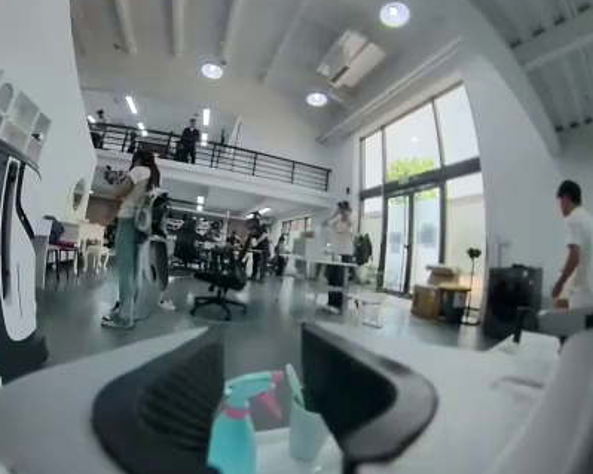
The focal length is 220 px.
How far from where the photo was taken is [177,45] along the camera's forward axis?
3.93 metres

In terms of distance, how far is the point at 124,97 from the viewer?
463.4 cm

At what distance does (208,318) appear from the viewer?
6.845 ft

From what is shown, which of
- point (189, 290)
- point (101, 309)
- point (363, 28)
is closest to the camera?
point (101, 309)

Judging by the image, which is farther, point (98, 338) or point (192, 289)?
point (192, 289)

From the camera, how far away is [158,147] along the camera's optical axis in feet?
15.91

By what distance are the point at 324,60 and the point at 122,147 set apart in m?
5.45

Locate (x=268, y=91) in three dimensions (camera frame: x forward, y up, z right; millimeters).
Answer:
(5771, 4294, -700)

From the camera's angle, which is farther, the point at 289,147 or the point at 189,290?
the point at 289,147

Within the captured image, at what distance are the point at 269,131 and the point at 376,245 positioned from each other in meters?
4.27

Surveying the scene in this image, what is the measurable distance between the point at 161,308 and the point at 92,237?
2024 mm

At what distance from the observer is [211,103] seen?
5.25 metres

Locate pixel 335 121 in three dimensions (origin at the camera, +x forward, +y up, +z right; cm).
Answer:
(648.2, 355.4, 129.7)

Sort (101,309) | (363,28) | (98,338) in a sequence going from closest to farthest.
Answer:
(98,338), (101,309), (363,28)

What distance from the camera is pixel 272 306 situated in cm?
297.0

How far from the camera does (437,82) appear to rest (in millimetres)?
3600

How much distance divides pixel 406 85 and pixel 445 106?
2.964 ft

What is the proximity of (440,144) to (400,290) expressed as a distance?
3.06m

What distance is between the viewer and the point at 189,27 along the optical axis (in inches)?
143.86

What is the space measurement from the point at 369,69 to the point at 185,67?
480.6 cm

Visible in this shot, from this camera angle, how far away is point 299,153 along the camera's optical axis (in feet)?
21.12

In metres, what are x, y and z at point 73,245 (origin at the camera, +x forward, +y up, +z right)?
(2.058, -0.194, -2.878)
